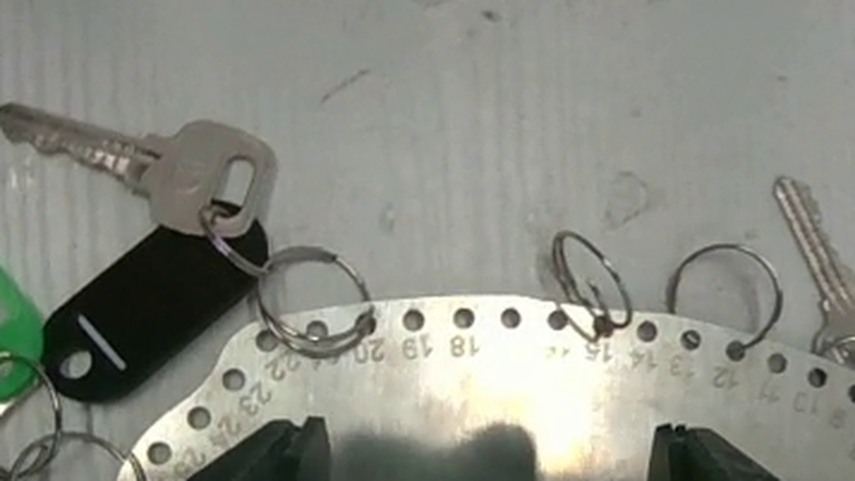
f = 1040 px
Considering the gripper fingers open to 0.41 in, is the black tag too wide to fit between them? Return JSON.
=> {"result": true}
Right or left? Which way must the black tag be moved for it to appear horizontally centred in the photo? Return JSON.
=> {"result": "right"}
